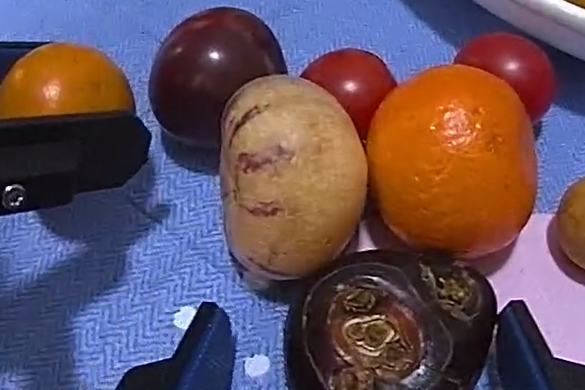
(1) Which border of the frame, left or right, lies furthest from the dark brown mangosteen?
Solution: left
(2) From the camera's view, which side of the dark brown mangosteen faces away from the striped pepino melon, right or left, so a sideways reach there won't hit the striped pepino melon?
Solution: right
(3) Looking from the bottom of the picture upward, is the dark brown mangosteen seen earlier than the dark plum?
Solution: yes
